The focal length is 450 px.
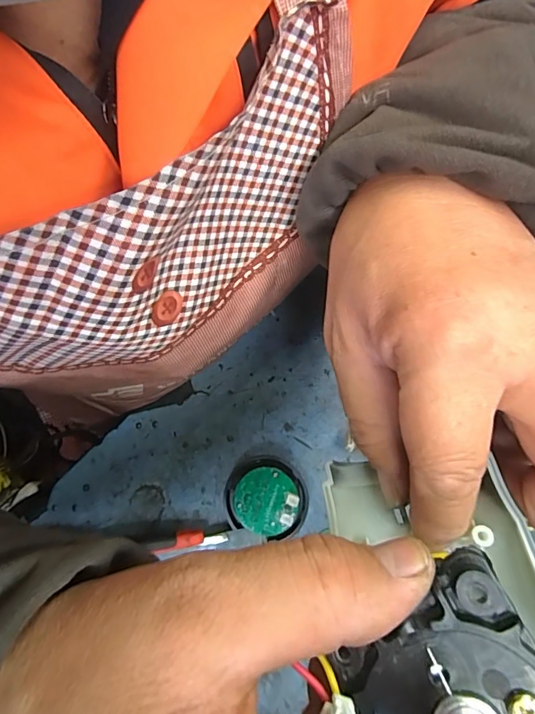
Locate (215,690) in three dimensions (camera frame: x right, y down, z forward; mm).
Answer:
(-12, 73, 110)

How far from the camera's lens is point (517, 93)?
16.9 centimetres

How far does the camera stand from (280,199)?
0.211 metres

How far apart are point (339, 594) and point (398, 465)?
66 mm

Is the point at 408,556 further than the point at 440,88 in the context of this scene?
No

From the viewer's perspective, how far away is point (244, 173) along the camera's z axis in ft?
0.619

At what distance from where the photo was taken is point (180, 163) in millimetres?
138

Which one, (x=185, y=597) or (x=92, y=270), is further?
(x=92, y=270)

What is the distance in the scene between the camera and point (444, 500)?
0.505ft

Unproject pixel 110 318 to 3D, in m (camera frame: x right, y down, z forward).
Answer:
(-0.061, -0.016, 0.171)

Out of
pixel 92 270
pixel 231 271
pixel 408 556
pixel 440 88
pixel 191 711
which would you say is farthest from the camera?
pixel 231 271

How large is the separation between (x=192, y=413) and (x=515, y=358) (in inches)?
9.81

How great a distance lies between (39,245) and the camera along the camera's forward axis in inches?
5.45

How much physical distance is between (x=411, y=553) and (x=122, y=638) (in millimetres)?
76

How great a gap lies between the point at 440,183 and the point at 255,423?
22.5 cm

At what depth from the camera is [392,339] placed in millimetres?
149

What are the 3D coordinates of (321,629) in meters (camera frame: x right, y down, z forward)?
(0.012, 0.062, 0.116)

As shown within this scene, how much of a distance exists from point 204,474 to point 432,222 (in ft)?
0.821

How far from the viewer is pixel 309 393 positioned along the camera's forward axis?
35.2cm

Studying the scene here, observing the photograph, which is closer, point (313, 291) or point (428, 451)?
point (428, 451)

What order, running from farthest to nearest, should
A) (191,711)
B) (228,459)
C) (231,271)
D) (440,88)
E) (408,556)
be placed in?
(228,459), (231,271), (440,88), (408,556), (191,711)

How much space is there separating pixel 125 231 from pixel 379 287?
8.8cm

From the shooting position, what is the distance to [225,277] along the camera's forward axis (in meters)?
0.219
